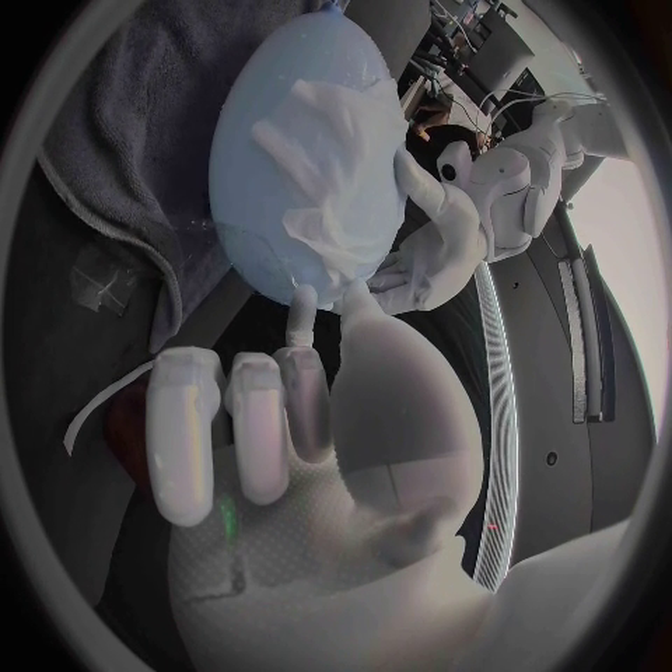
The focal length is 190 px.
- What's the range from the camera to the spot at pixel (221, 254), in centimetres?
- 21 cm
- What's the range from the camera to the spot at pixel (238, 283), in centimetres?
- 30 cm
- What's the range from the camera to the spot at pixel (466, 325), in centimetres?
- 142 cm
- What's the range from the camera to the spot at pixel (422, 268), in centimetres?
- 20 cm
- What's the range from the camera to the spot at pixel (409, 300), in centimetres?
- 22 cm
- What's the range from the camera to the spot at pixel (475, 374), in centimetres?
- 124 cm
